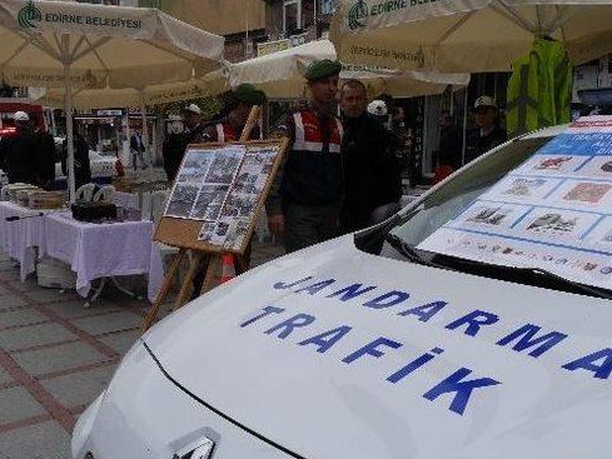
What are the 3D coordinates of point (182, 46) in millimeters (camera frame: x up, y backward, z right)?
(1730, -6198, -1176)

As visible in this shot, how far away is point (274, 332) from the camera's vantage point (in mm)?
1774

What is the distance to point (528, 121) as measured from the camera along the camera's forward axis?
4.70 m

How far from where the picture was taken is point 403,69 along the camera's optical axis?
6.49 metres

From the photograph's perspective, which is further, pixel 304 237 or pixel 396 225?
pixel 304 237

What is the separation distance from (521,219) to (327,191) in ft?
7.79

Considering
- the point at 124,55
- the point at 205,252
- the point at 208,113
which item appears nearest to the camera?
the point at 205,252

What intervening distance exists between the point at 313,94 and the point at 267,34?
56.8ft

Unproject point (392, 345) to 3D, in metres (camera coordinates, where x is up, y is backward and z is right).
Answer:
(-0.28, -1.57, 0.21)

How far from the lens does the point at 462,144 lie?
374 inches

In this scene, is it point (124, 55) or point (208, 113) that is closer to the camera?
point (124, 55)

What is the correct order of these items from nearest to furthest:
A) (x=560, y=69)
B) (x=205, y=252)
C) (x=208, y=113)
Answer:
(x=205, y=252)
(x=560, y=69)
(x=208, y=113)

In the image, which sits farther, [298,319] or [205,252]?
[205,252]

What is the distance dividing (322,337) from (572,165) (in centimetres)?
110

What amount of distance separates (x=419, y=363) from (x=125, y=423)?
0.77 metres

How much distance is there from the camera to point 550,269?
1810 mm

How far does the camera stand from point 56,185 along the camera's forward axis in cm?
978

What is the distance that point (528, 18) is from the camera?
5619 mm

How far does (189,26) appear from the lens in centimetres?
642

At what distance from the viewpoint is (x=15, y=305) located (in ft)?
19.5

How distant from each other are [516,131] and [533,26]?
39.7 inches

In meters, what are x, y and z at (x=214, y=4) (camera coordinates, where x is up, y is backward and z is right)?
(12.40, -36.15, -5.04)

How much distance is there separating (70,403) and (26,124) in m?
5.97
